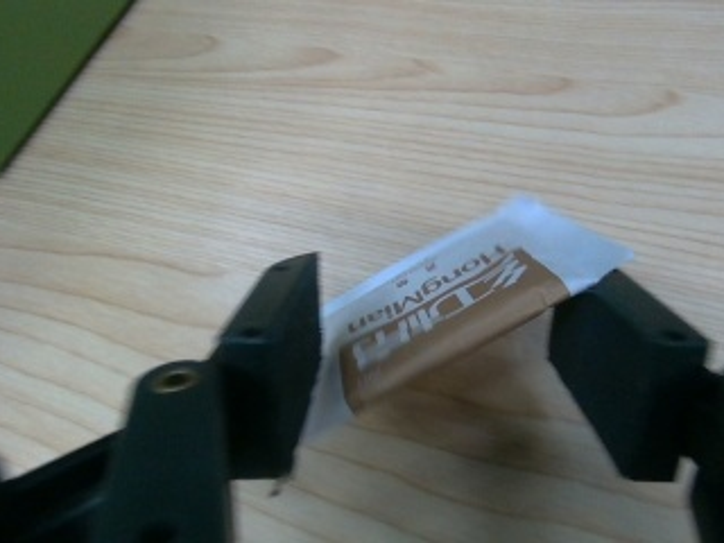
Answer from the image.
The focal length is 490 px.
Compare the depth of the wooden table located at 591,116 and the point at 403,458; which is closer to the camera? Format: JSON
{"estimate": "point at 403,458"}

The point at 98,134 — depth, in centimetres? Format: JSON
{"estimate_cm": 17.8}

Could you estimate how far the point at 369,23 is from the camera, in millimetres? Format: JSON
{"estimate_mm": 188}

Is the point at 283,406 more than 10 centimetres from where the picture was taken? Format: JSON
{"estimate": false}

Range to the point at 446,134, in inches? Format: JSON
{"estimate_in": 6.2}

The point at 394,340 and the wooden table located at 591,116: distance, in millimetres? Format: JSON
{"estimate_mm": 111}

